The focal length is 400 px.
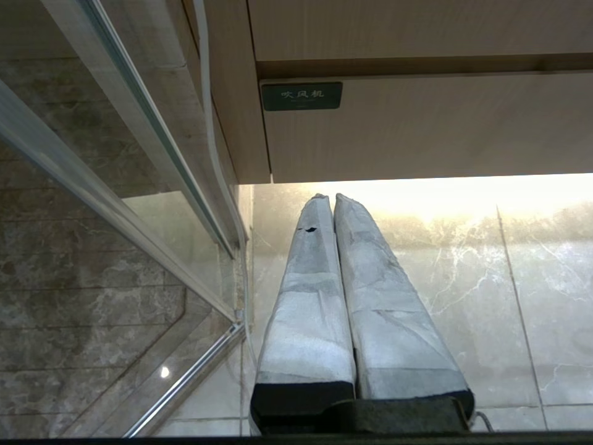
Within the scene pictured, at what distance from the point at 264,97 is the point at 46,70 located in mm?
285

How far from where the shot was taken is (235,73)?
431 mm

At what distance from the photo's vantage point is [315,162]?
24.78 inches

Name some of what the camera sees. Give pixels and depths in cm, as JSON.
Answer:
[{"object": "small dark label", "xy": [302, 96], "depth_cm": 46.9}]

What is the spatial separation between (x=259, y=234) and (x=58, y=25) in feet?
2.289

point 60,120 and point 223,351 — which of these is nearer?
point 60,120

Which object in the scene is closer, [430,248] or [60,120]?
[60,120]

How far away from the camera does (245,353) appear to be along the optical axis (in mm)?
812

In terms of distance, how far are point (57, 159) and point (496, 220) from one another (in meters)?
0.895

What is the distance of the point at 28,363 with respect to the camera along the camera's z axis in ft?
2.612

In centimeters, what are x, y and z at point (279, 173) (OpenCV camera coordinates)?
(-2.5, -7.9, 66.4)

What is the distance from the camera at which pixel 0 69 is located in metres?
0.171

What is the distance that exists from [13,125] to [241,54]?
0.883 ft

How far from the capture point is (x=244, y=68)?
0.425 meters

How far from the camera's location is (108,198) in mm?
263

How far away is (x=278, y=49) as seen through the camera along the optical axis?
1.314 ft

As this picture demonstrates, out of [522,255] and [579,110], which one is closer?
[579,110]

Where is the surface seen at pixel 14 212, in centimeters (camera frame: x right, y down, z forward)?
(-63.7, -2.2, 91.5)
